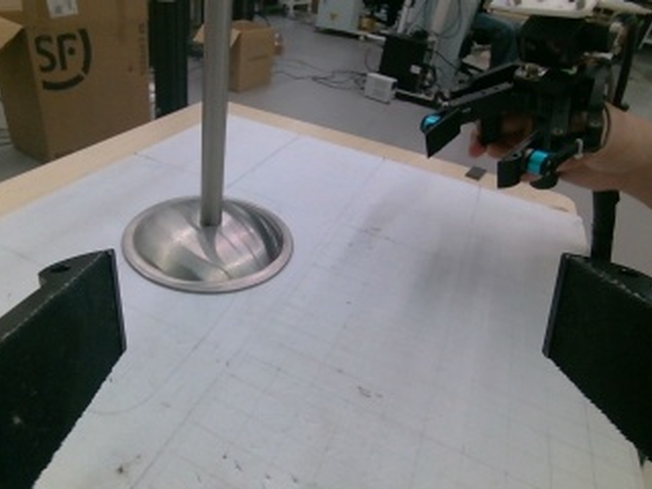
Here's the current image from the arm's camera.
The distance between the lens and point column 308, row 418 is 26 cm.
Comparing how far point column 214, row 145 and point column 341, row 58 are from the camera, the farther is point column 341, row 58.
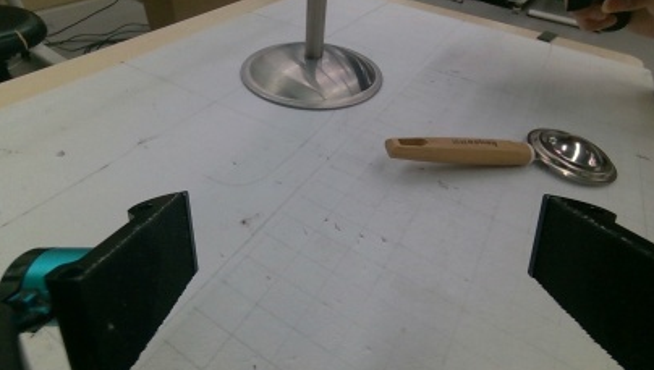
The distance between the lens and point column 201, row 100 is 32 cm.
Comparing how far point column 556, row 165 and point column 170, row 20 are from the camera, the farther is point column 170, row 20.
